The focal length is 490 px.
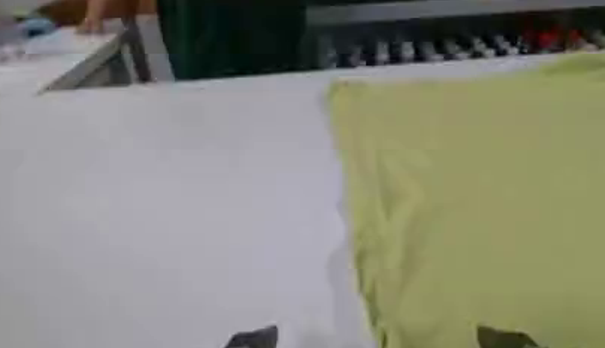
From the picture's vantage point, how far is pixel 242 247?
328 mm

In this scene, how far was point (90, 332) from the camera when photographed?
0.274 metres

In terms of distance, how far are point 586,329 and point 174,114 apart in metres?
0.448

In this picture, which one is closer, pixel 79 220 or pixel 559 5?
pixel 79 220

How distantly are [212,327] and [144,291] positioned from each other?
0.058 meters

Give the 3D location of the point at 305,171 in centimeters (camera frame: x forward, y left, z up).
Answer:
(41.1, -0.3, 0.2)

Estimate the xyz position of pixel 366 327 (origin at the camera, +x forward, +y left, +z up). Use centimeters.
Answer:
(25.2, -3.4, -8.1)

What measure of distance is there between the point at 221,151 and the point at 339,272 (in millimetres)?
208

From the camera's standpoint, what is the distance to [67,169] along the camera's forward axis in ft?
1.500

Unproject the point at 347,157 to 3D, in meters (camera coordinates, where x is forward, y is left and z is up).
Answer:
(0.418, -0.039, 0.013)

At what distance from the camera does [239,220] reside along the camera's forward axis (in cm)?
35.7

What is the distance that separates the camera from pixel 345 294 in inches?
10.87

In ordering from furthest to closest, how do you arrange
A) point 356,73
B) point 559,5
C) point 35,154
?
point 559,5, point 356,73, point 35,154

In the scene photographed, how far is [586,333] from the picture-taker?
0.228 m

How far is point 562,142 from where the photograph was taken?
40.7 cm

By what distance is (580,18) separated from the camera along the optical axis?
1428 mm

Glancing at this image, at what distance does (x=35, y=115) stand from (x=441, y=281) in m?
0.509

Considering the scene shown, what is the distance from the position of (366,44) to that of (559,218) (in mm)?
1242

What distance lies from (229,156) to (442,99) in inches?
9.02

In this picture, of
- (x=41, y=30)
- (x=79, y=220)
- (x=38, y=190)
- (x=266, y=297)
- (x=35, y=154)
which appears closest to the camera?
(x=266, y=297)

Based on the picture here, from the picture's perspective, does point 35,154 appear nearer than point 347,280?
No

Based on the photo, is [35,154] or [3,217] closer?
[3,217]

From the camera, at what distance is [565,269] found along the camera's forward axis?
271 millimetres
